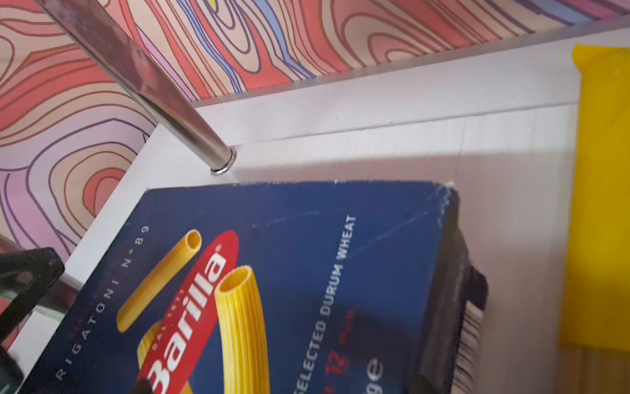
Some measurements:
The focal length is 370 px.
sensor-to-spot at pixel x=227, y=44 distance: 531 mm
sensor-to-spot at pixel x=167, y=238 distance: 200 mm
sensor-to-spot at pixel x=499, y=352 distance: 166 mm
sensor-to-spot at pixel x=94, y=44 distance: 254 mm
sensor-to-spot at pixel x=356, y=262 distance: 130 mm
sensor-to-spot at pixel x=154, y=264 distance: 192 mm
